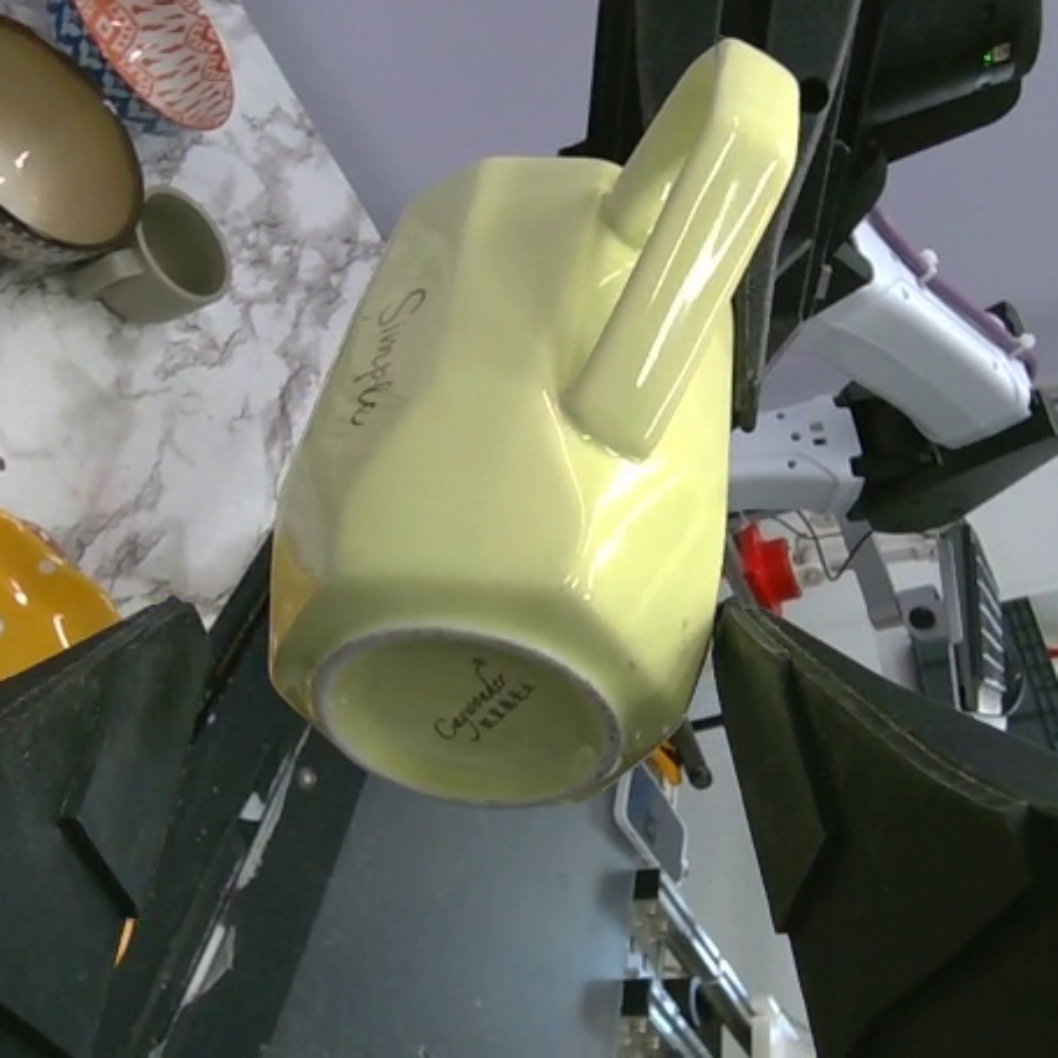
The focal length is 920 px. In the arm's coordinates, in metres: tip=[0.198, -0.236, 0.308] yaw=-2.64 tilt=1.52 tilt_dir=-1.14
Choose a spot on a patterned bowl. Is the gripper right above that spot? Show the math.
Patterned bowl: pixel (12, 145)
Where the gripper would land: (457, 626)
Error right in the picture: about -0.015 m
Error up in the picture: about 0.338 m
Picture right, in the arm's axes = (cos(yaw), sin(yaw)) = (cos(-2.64), sin(-2.64)) = (-0.877, -0.481)
Picture up, in the arm's axes = (-sin(yaw), cos(yaw)) = (0.481, -0.877)
Move = error right * picture right + error up * picture up = -0.015 * (-0.877, -0.481) + 0.338 * (0.481, -0.877) = (0.176, -0.289) m
New position = tip + move = (0.198, -0.236) + (0.176, -0.289) = (0.374, -0.525) m
Length of the move = sqrt(0.176^2 + (-0.289)^2) = 0.338 m
Lined up (within 0.02 m)? 0.338 >= 0.02, so no
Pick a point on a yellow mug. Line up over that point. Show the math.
Yellow mug: pixel (498, 535)
Where the gripper would land: (457, 626)
Error right in the picture: about -0.023 m, ignoring height (the point only appears right of the landing spot because of the viewpoint)
Error up in the picture: about -0.003 m
Picture right, in the arm's axes = (cos(yaw), sin(yaw)) = (cos(-2.64), sin(-2.64)) = (-0.877, -0.481)
Picture up, in the arm's axes = (-sin(yaw), cos(yaw)) = (0.481, -0.877)
Move = error right * picture right + error up * picture up = -0.023 * (-0.877, -0.481) + (-0.003) * (0.481, -0.877) = (0.019, 0.014) m
New position = tip + move = (0.198, -0.236) + (0.019, 0.014) = (0.217, -0.222) m
Length of the move = sqrt(0.019^2 + 0.014^2) = 0.024 m
Lined up before the move (within 0.02 m)? 0.024 >= 0.02, so no
